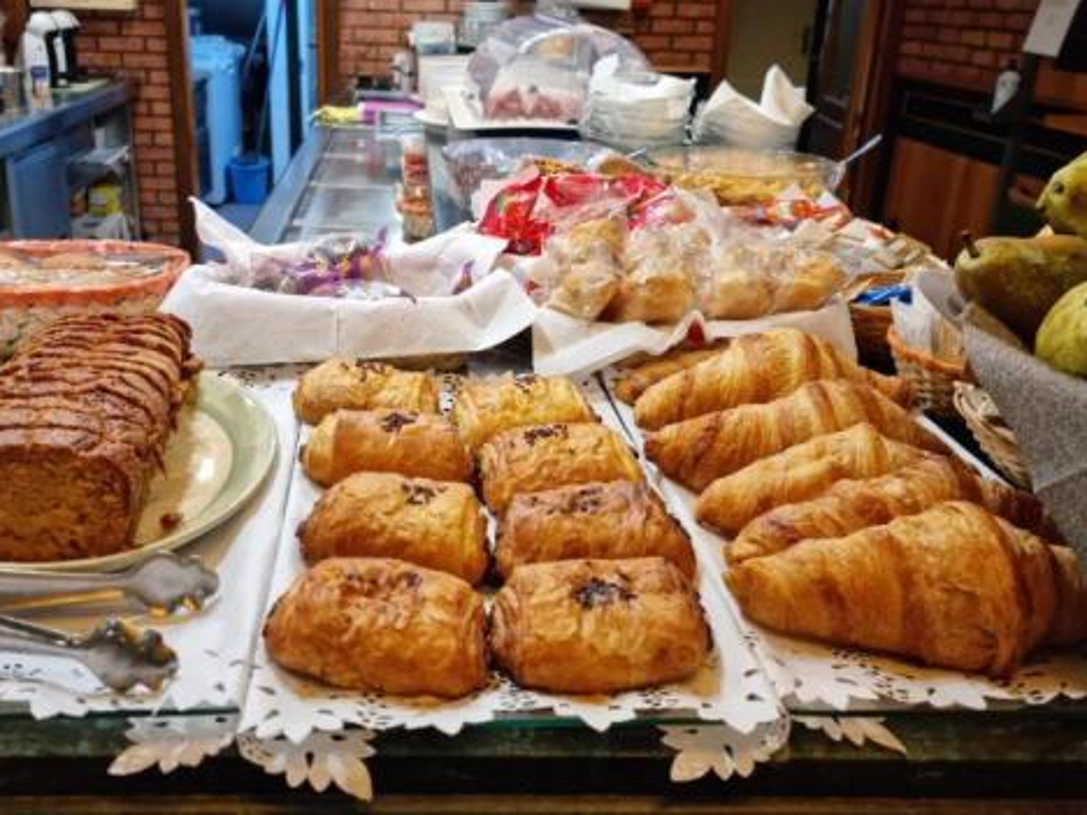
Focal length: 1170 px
Depth to the wicker basket @ 5,303, please. In metres, please.
About 0.803 m.
I want to know how far the croissant @ 925,590 is from the lace paper doily @ 498,700. In metres, please.
About 0.199 m.
Quick one: depth of the fruit cake loaf @ 68,437? In metres, please.
About 0.582 m.
